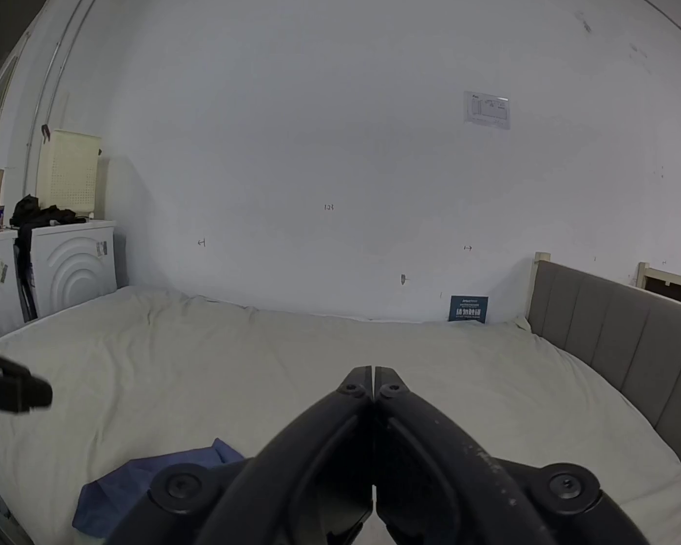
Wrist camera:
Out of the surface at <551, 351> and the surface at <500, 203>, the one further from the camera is the surface at <500, 203>.
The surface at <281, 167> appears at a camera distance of 45.5 inches.
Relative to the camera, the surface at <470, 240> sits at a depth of 43.1 inches.
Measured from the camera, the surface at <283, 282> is 49.2 inches away.
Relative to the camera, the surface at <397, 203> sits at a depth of 43.8 inches.
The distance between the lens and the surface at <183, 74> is 44.6 inches.
